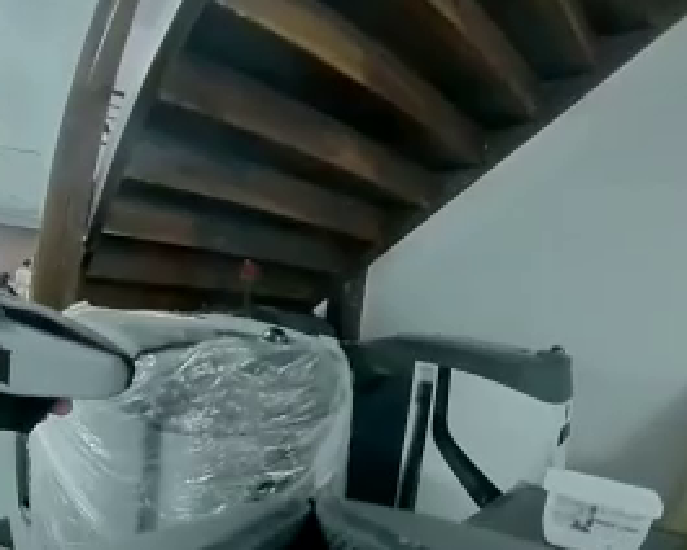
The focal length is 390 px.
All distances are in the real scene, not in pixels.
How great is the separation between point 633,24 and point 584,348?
114.5 centimetres

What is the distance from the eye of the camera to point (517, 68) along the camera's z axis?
1.19 meters

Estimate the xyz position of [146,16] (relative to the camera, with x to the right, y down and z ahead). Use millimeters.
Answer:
(-677, -932, 1166)

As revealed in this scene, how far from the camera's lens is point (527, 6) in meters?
0.98

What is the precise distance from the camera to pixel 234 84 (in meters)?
0.99

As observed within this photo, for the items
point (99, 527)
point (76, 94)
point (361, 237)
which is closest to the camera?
point (99, 527)

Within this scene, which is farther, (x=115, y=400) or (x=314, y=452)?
(x=314, y=452)

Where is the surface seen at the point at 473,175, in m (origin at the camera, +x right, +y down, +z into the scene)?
(0.527, -0.409, 1.549)

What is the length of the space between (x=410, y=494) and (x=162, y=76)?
1.25 metres

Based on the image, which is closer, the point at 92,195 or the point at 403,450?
the point at 403,450

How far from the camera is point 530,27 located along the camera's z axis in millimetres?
1067

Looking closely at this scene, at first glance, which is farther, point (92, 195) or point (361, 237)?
point (361, 237)

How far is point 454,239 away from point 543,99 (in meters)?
0.64

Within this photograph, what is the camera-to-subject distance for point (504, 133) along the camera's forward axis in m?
1.46

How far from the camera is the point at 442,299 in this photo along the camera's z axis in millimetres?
1626

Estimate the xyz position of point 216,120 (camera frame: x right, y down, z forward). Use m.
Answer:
(-0.332, -0.416, 0.981)

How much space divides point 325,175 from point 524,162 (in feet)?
2.50

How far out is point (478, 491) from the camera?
88.2 cm

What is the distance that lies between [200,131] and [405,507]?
1284mm

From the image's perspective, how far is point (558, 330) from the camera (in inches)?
50.90

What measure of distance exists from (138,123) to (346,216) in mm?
910

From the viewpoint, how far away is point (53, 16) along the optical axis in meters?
1.62

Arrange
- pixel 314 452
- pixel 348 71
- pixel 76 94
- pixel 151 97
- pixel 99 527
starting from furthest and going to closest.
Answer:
pixel 76 94 > pixel 348 71 > pixel 151 97 > pixel 314 452 > pixel 99 527
